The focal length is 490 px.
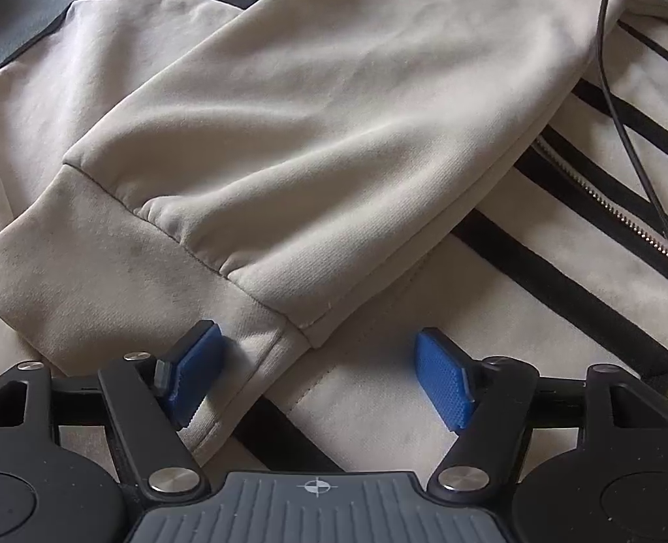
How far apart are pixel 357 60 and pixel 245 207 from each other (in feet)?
0.354

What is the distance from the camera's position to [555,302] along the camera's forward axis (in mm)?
168

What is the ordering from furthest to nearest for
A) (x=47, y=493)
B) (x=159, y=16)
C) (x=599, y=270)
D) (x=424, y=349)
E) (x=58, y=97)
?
(x=159, y=16)
(x=58, y=97)
(x=599, y=270)
(x=424, y=349)
(x=47, y=493)

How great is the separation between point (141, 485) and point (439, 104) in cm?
19.6

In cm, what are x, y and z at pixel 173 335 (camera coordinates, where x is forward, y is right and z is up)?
(14.9, -5.0, -2.1)

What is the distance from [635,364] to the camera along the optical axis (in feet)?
0.512

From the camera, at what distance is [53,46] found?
0.245 meters

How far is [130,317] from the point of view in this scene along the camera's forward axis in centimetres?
14.8

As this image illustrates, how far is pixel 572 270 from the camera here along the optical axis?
175 millimetres

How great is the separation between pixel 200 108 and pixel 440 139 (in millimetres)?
102

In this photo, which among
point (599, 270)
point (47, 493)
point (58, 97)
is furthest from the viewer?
point (58, 97)

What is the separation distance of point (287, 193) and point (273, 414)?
0.252ft

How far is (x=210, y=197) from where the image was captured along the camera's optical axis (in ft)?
0.551

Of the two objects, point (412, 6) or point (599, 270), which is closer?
point (599, 270)

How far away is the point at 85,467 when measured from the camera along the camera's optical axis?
63mm

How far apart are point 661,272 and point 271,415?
0.164 metres

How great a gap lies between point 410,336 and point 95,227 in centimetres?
11.7

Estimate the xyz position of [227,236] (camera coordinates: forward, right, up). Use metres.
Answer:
(0.162, -0.036, 0.011)

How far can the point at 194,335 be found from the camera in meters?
0.132

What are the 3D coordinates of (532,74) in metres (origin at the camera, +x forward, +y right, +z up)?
(0.216, 0.100, 0.096)

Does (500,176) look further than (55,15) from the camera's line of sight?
No

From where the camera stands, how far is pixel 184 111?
0.625 ft

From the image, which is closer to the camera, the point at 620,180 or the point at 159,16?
the point at 620,180
